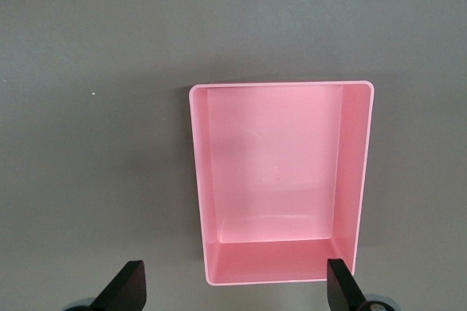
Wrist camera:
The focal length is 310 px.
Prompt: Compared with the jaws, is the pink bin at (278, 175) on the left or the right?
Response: Right.

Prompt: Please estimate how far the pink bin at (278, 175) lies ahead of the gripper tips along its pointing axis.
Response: About 37.9 cm.

